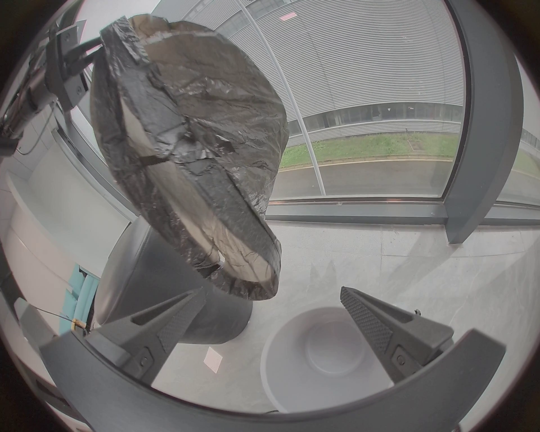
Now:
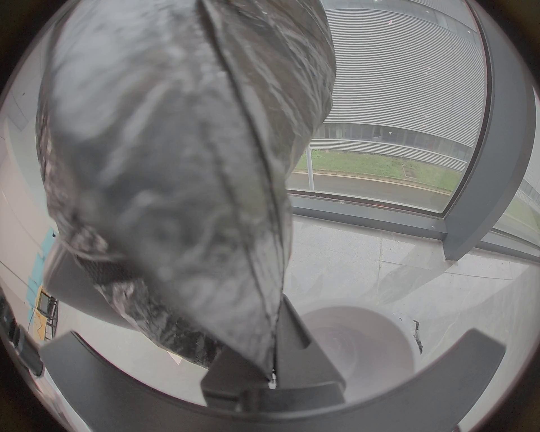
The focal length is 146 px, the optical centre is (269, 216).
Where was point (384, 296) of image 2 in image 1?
[387, 289]
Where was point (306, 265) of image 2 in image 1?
[313, 267]
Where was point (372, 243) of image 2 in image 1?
[373, 239]
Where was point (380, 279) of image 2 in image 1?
[382, 273]
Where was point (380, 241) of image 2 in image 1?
[380, 236]
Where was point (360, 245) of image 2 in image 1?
[361, 242]
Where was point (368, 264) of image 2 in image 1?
[370, 260]
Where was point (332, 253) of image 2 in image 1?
[335, 254]
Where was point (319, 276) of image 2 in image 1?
[325, 276]
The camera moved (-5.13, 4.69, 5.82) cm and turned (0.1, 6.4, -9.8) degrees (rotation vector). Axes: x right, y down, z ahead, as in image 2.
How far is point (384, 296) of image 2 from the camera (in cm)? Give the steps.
Match in image 1: (387, 289)
Lens distortion: too large to triangulate
Depth by eye ≈ 31.4 cm
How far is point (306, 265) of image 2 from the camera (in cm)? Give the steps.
Match in image 1: (313, 267)
Lens distortion: small
Corrected for the turn = (313, 267) rotated by (-0.1, -6.4, 9.8) degrees = (287, 271)
Parallax in x = 287 − 306 = -19 px
Pixels from centre = 287 − 269 = 18 px
Depth = (focal length × move right − pixels from centre × move ahead) ÷ parallax = (146 × (-5.13) − 18 × 5.82) ÷ (-19) = (-748.98 − 104.76) ÷ (-19) = -853.74 ÷ (-19) = 44.9 cm
